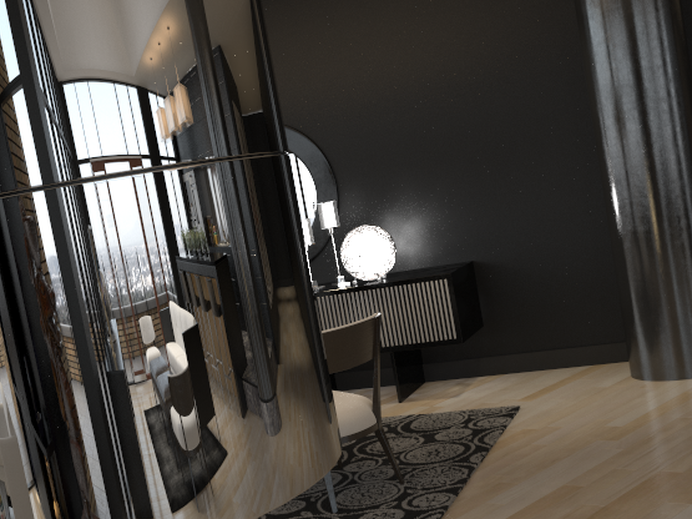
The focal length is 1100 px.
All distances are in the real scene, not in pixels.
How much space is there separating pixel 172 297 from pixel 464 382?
18.7ft

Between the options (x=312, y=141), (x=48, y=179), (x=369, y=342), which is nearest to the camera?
(x=48, y=179)

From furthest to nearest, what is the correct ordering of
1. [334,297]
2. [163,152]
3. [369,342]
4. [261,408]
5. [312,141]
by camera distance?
[312,141]
[334,297]
[369,342]
[261,408]
[163,152]

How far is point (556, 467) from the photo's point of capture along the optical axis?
16.3ft

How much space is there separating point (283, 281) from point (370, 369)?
5.71 metres

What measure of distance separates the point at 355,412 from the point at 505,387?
84.5 inches

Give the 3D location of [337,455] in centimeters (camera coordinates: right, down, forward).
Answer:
(-2, 38, 210)

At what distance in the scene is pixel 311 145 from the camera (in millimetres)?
7527

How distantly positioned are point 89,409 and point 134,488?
14 cm

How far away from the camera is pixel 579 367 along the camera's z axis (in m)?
7.12

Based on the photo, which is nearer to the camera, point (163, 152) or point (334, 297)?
point (163, 152)

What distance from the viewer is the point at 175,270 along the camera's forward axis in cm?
172

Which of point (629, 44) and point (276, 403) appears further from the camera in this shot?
point (629, 44)

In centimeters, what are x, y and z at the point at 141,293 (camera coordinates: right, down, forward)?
(-31, 5, 168)

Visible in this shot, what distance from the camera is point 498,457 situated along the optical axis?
17.4 feet

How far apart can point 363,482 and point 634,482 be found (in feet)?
4.08

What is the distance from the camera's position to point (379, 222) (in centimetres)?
747

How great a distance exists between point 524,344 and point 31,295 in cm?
590

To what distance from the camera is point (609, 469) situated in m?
4.82

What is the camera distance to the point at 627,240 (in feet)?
20.8

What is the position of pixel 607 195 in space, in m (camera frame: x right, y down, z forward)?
(1.47, -0.36, 6.44)

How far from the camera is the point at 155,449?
1.68 m

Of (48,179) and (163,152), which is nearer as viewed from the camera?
(48,179)
